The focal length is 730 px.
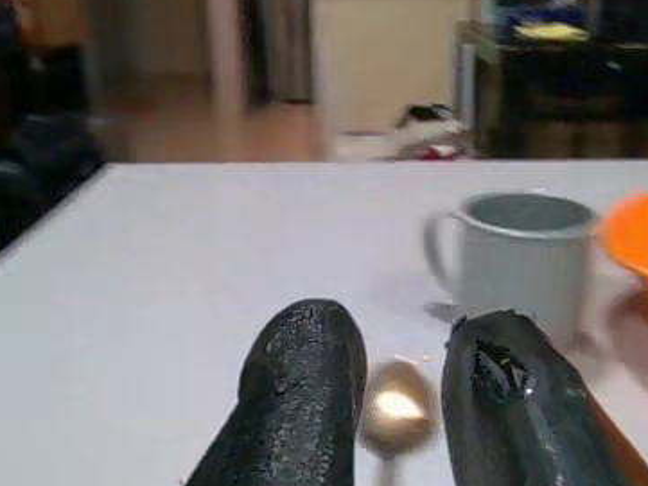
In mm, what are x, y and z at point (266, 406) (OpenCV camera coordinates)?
(-6, 16, 71)

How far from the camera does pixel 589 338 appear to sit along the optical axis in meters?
0.44

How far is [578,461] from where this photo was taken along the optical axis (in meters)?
0.06

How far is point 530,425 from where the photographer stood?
6.8 centimetres

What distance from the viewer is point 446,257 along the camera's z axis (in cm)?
54.2

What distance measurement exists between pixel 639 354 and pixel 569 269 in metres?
0.07

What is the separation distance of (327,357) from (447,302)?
42.2 centimetres

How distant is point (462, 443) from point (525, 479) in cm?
2.1

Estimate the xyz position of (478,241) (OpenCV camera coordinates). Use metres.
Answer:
(0.086, -0.001, 0.404)

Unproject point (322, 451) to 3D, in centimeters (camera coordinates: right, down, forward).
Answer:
(0.0, 1.9, 6.4)

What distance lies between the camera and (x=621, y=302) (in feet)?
1.59

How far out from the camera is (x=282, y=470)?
6.2 cm

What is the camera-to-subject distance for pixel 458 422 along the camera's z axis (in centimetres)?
8.7

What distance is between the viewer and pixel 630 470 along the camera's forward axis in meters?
0.06

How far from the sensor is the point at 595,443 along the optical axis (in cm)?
6.5

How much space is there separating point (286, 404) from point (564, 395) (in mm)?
27
